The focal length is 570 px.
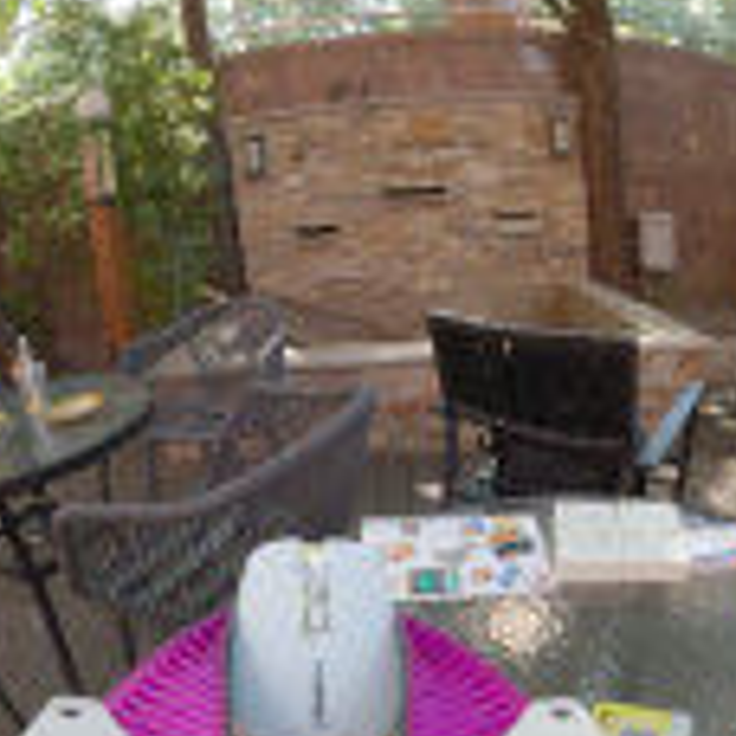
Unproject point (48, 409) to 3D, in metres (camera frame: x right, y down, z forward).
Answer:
(-0.763, 0.090, 1.200)

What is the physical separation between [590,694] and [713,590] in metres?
0.203

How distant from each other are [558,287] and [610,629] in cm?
390.6

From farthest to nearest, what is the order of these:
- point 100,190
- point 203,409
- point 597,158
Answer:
point 597,158 → point 100,190 → point 203,409

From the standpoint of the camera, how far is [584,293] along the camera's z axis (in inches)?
139.52

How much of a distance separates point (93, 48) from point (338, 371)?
293.4 cm

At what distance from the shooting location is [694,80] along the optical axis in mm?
3694

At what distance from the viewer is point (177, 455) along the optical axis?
8.495 ft

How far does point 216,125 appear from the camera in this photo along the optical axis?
12.333 feet

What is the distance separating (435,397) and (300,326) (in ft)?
6.000

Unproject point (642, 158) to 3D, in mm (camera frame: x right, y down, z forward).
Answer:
(2248, -1720, 3954)

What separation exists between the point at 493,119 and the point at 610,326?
1786 mm

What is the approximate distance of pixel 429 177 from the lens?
395.1 cm

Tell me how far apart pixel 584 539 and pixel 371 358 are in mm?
1884

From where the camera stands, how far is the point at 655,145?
12.836ft

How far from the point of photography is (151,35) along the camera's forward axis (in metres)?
3.059

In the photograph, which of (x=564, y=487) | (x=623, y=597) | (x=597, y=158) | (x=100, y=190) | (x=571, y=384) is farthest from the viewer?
(x=597, y=158)

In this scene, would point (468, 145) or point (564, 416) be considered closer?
point (564, 416)

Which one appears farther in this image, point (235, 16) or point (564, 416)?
point (235, 16)

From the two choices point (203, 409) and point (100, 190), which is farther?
point (100, 190)

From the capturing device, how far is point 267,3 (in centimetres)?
378.7

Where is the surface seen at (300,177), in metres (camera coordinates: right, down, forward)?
(-0.473, -1.413, 3.990)

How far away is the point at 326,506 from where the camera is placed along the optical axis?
0.895 m
